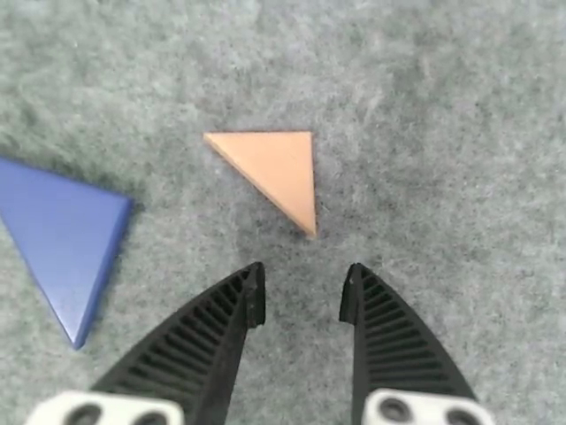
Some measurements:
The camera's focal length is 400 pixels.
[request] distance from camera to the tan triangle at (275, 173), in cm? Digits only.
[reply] 13
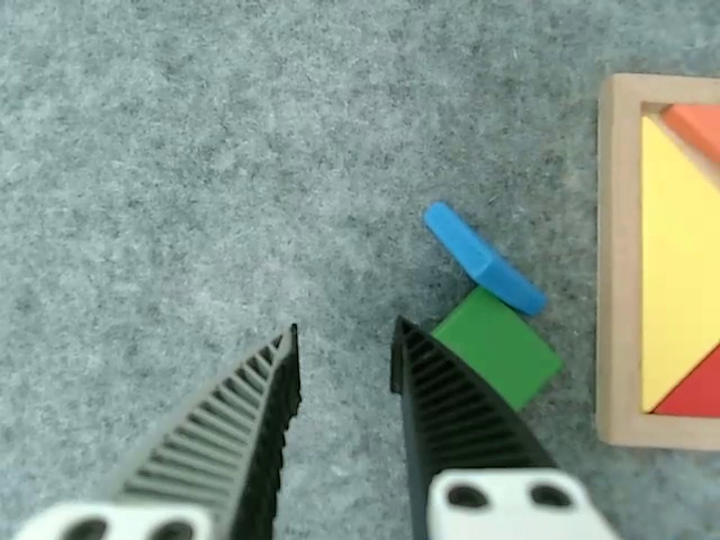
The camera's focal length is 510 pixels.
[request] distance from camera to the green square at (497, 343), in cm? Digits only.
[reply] 16
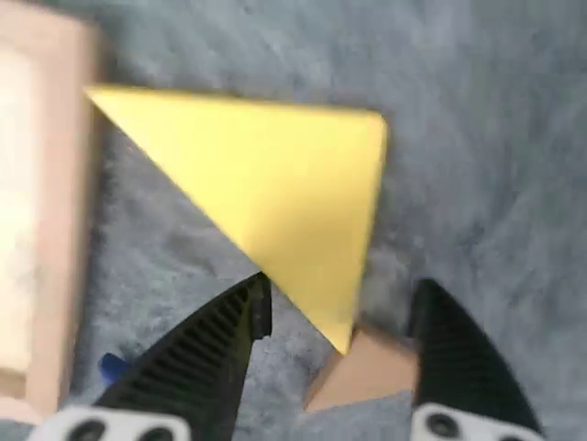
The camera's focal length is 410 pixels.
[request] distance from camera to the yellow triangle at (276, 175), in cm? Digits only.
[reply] 11
